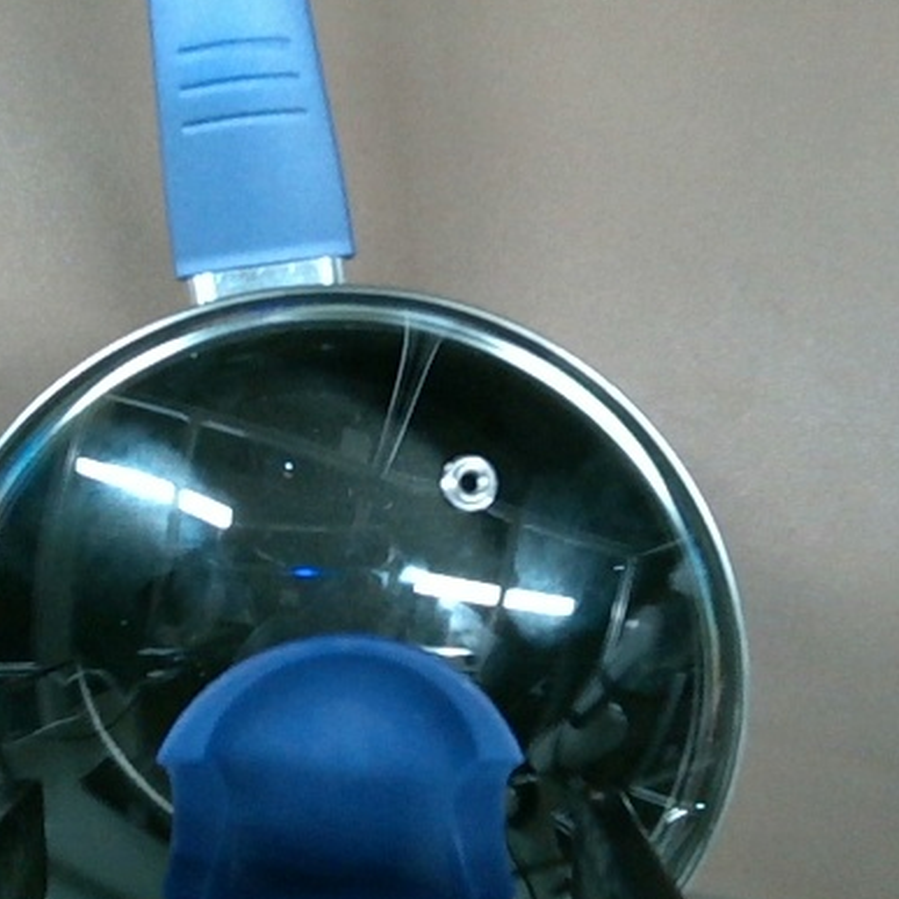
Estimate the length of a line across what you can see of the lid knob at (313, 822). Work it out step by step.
Real size ~ 5.1 cm
Edge pixels: (173, 822), (505, 822)
Size in pixels = 505 - 173 = 332 px
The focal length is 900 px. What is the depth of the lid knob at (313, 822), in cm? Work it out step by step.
Distance from the camera = focal length * real size / size in pixels = 900 * 5.1 / 332 = 13.8 cm
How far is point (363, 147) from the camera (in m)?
0.26
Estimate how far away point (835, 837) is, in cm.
29.0
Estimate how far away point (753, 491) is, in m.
0.28
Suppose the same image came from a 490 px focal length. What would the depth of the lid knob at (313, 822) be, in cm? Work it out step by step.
Distance from the camera = focal length * real size / size in pixels = 490 * 5.1 / 332 = 7.5 cm
